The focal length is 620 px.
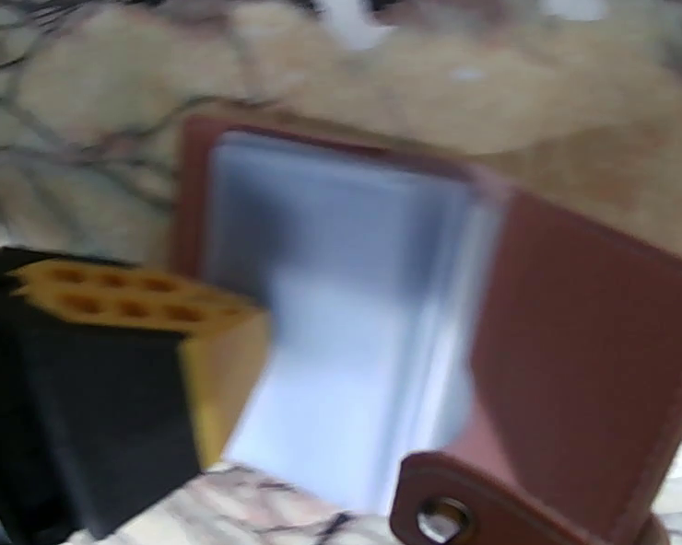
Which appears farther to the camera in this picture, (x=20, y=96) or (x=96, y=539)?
(x=20, y=96)

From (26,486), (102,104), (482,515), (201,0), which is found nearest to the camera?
(482,515)

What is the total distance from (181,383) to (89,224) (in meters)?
0.093

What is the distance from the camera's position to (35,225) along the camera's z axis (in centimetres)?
20.6

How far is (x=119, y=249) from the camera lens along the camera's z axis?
192mm

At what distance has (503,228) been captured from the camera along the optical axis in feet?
0.462

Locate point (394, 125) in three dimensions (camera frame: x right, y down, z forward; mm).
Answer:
(13, -36, 150)

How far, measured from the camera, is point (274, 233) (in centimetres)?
15.7

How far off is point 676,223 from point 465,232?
2.04 inches

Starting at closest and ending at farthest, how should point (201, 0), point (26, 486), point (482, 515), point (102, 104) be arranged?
1. point (482, 515)
2. point (26, 486)
3. point (201, 0)
4. point (102, 104)

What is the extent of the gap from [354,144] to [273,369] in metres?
0.064

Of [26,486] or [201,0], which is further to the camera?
[201,0]

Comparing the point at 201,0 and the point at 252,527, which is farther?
the point at 252,527

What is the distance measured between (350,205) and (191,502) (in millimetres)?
128

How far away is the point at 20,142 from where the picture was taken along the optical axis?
20.1 centimetres

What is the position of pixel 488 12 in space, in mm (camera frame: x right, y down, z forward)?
(35, -61, 135)

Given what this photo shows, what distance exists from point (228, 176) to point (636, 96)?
104 mm

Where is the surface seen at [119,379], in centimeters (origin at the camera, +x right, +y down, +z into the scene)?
(-4.4, 2.2, 11.8)

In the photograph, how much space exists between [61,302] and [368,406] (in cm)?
8.1

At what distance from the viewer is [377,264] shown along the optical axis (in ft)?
0.486

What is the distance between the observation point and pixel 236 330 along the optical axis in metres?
0.141

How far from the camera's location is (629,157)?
13.1 cm

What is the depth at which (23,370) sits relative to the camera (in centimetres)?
10.9
